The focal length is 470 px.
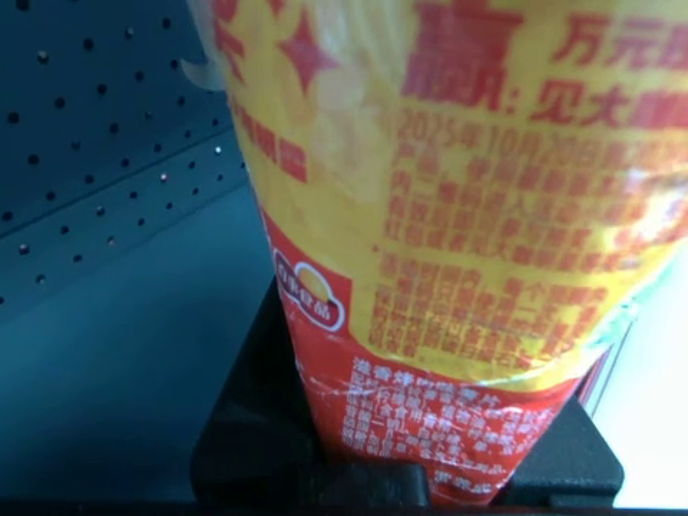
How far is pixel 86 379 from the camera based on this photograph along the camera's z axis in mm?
328

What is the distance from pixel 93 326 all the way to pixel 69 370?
3.6cm

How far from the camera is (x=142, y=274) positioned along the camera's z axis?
34.9 cm

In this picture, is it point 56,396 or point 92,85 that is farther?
point 56,396

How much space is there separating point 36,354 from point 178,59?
8.46 inches

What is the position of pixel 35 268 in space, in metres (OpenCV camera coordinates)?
(-0.189, 0.007, 0.282)

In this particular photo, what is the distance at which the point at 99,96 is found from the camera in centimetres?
26.8

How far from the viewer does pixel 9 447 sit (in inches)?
12.41

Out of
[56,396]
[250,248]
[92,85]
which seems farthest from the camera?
[250,248]

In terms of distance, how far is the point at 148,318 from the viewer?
354 millimetres

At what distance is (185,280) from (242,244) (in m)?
0.07

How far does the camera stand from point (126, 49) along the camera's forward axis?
268mm

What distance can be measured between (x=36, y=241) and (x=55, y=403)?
0.13 m

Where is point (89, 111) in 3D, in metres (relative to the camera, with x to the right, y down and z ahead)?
(-0.146, -0.084, 0.267)

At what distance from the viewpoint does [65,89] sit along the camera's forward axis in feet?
0.82

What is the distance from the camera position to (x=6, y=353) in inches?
11.41

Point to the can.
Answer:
(483,230)
